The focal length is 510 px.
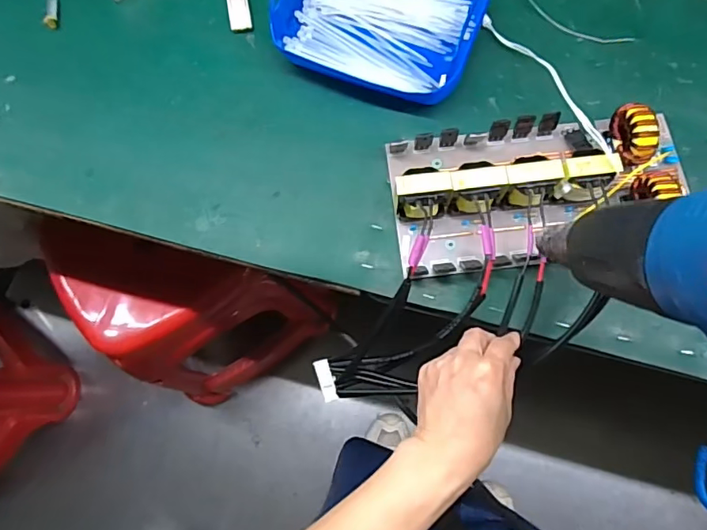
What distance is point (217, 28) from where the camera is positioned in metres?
0.51

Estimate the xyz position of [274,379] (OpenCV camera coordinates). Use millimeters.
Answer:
(-170, 245, 1140)

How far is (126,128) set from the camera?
1.644ft

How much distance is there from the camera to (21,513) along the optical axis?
119.0 centimetres

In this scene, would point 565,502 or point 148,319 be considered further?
point 565,502

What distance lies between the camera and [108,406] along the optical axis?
4.230 ft

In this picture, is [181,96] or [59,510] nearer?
[181,96]

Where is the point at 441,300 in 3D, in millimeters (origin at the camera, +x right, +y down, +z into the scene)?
(77, 30, 442)

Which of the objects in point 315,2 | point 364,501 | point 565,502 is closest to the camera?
point 364,501

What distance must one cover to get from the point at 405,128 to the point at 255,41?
18.4 centimetres

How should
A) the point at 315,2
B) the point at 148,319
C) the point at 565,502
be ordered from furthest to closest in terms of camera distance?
the point at 565,502
the point at 148,319
the point at 315,2

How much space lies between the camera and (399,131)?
47.3cm

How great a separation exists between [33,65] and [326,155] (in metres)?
0.32

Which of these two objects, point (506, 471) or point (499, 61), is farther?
point (506, 471)

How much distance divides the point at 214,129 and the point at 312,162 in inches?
4.12

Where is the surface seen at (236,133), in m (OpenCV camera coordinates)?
(-0.113, -0.130, 0.491)

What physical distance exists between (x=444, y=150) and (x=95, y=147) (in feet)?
1.11

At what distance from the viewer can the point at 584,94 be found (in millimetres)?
469

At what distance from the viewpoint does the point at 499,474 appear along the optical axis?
1.08 m

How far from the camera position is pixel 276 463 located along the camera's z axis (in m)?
1.12

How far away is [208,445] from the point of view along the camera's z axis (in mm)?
1137

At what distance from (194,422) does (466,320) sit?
901mm

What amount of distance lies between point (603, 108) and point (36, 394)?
1.14m
